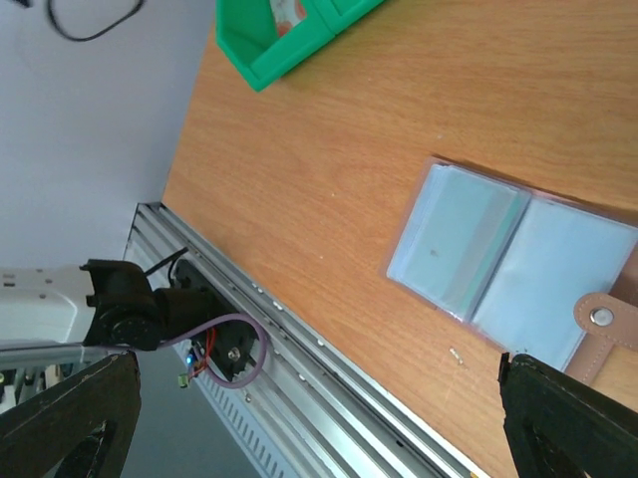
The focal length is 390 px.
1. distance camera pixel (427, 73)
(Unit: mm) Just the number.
317
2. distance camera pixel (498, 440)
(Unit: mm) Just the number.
250
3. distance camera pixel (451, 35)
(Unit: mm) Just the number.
305
